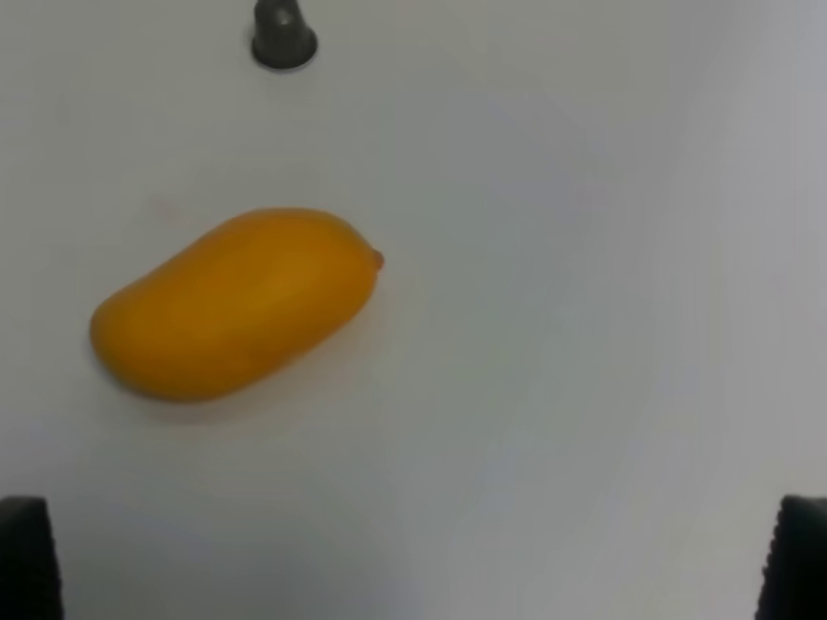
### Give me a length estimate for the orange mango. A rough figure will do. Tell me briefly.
11 centimetres end to end.

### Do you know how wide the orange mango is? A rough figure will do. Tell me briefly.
Just about 6 centimetres.

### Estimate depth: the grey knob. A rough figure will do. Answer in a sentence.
Its depth is about 44 centimetres.

